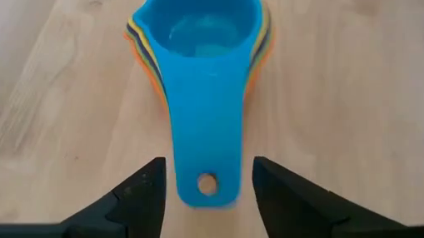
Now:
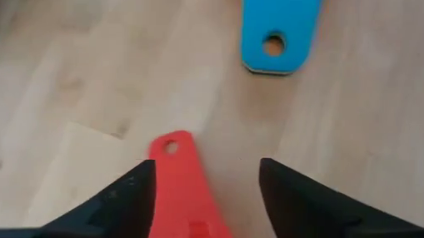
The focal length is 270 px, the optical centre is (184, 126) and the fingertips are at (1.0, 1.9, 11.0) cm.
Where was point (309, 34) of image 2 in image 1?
[237, 171]
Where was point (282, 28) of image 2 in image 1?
[213, 169]
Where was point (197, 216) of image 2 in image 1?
out of view
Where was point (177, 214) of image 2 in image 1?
out of view
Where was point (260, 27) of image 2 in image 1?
[192, 168]
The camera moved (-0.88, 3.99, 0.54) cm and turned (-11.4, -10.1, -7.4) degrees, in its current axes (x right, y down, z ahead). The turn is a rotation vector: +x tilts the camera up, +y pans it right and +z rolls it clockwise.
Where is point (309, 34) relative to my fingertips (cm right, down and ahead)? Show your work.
Same point in image 1: (237, 171)
Lens distortion: small
Without the rotation = (237, 171) rotated by (11.4, 10.1, 7.4) degrees = (284, 128)
Shift in y = 128 - 34 = 94 px
Pixels from centre = 128 - 126 = 2 px
Depth = (focal length · move down - pixels from centre · move ahead) / shift = (270 · 3.99 - 2 · 0.54) / 94 = (1077.3 - 1.08) / 94 = 1076.22 / 94 = 11.4 cm
Right of the camera = (x - centre x) · depth / focal length = (309 - 184) · 11.4 / 270 = 5.3 cm
Down from the camera = (y - centre y) · depth / focal length = (34 - 126) · 11.4 / 270 = -3.9 cm
From the fingertips = (right, down, depth) - fingertips = (5.3, -3.9, 11.4) - (1.0, 1.9, 11.0) = (4.3, -5.8, 0.4) cm
Between the fingers? no
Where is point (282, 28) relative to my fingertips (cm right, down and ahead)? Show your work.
Same point in image 1: (213, 169)
Lens distortion: small
Without the rotation = (213, 169) rotated by (11.4, 10.1, 7.4) degrees = (259, 122)
Shift in y = 122 - 28 = 94 px
Pixels from centre = 122 - 126 = -4 px
Depth = (focal length · move down - pixels from centre · move ahead) / shift = (270 · 3.99 - (-4) · 0.54) / 94 = (1077.3 - (-2.16)) / 94 = 1079.46 / 94 = 11.5 cm
Right of the camera = (x - centre x) · depth / focal length = (282 - 184) · 11.5 / 270 = 4.2 cm
Down from the camera = (y - centre y) · depth / focal length = (28 - 126) · 11.5 / 270 = -4.2 cm
From the fingertips = (right, down, depth) - fingertips = (4.2, -4.2, 11.5) - (1.0, 1.9, 11.0) = (3.2, -6.1, 0.5) cm
Between the fingers? no
